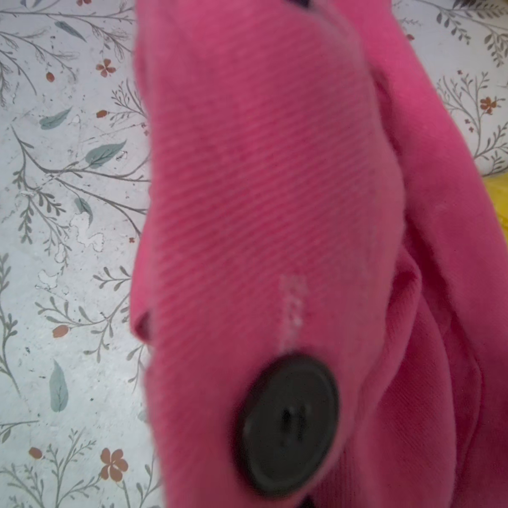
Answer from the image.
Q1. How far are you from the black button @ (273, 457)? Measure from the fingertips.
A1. The black button @ (273, 457) is 35 mm away.

